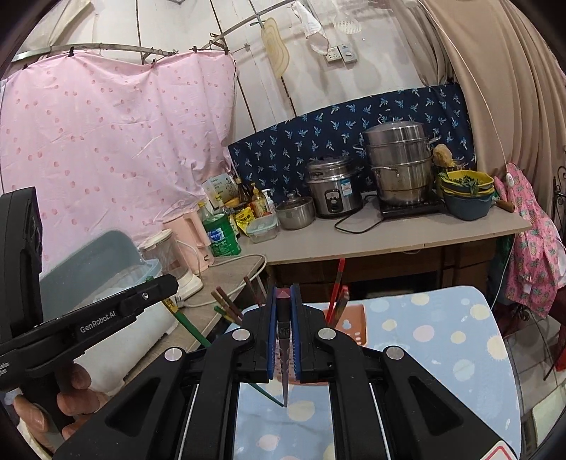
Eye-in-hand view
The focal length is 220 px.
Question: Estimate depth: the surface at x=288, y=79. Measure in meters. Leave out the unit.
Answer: 1.071

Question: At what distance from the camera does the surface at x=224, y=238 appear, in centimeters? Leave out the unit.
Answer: 89.8

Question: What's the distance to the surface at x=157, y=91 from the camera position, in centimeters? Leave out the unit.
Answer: 80.3

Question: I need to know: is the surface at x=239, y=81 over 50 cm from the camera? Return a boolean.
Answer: True

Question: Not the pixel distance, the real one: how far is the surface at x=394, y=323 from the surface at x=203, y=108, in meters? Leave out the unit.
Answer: 1.291

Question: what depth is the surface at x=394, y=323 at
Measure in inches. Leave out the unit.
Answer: 16.3

